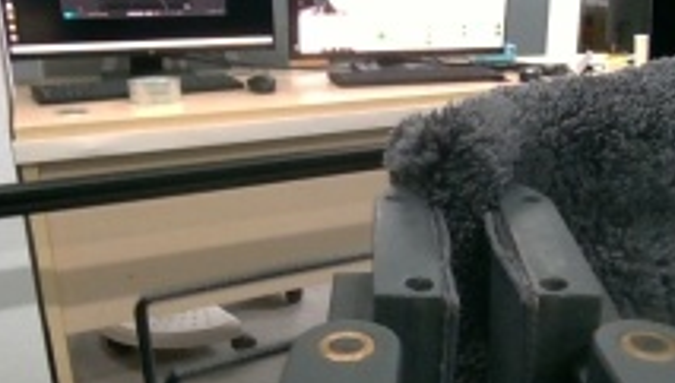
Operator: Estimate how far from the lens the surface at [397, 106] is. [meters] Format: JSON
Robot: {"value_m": 1.485}
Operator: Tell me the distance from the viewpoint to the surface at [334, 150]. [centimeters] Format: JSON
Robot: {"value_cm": 112.8}
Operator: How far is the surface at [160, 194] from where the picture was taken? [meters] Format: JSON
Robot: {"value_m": 1.024}
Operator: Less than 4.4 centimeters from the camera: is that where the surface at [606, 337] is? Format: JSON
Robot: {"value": false}
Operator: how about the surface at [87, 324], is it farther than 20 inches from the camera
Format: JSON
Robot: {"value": true}
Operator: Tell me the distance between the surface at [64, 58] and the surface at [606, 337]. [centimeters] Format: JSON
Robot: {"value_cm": 169.0}
